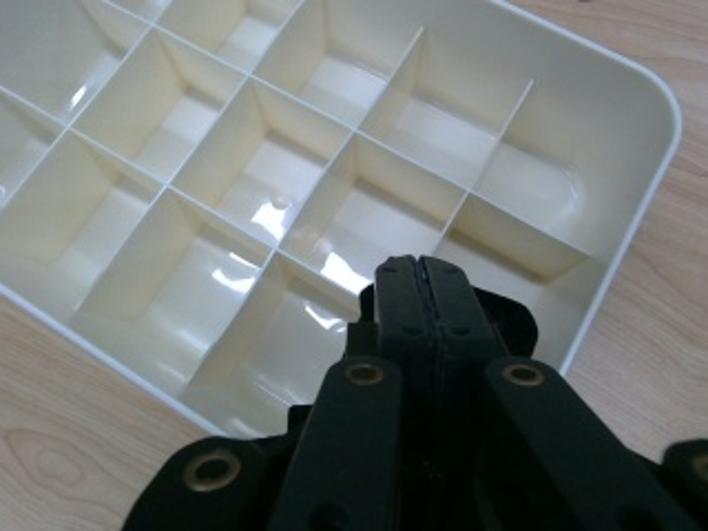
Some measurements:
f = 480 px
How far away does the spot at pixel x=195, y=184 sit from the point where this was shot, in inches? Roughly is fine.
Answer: 9 in.
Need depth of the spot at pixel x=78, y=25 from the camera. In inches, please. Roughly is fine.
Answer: 10 in.
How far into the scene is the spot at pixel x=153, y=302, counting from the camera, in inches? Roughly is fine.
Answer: 10 in.
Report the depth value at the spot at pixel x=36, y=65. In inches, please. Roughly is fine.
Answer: 10 in.
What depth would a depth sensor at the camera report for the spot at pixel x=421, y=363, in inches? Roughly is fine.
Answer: 3 in.
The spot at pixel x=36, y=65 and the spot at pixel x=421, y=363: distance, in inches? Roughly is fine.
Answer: 11 in.
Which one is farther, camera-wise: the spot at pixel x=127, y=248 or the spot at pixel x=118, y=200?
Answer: The spot at pixel x=118, y=200.
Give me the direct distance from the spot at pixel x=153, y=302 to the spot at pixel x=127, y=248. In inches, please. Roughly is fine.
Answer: 2 in.
